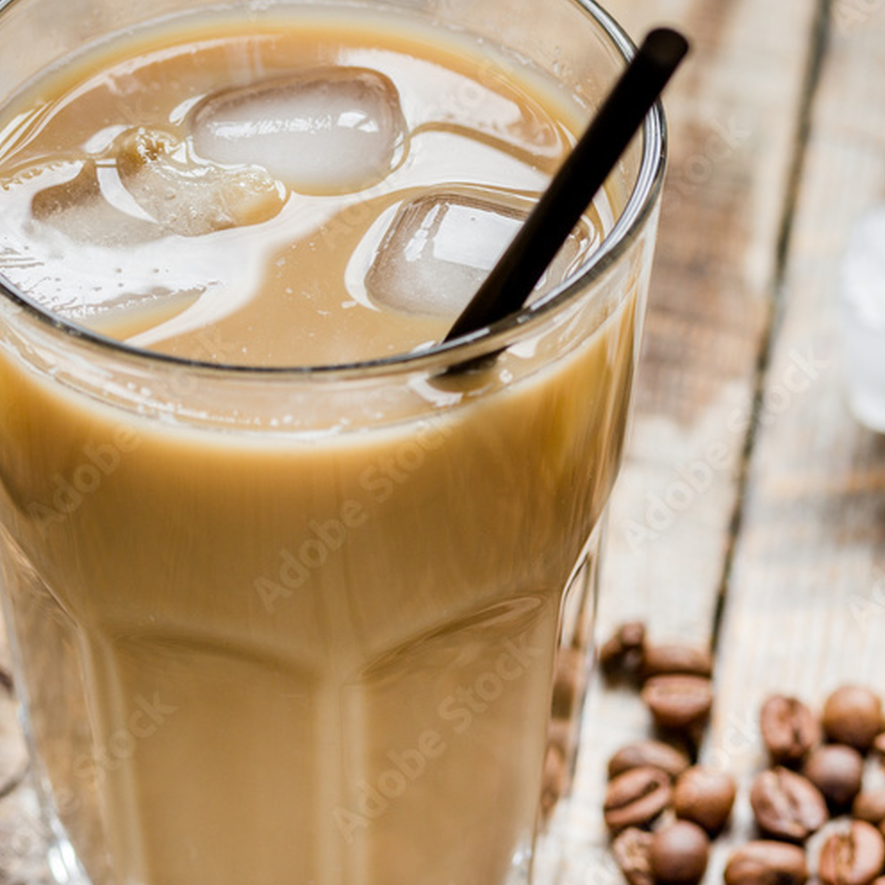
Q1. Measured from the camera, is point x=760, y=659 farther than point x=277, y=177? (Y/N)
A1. Y

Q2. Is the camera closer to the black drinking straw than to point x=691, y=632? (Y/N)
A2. Y

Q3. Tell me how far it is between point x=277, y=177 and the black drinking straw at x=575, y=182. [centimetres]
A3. approximately 4.3cm

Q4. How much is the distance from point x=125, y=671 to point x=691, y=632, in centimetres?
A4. approximately 10.1cm

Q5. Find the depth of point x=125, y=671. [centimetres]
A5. approximately 34.1cm

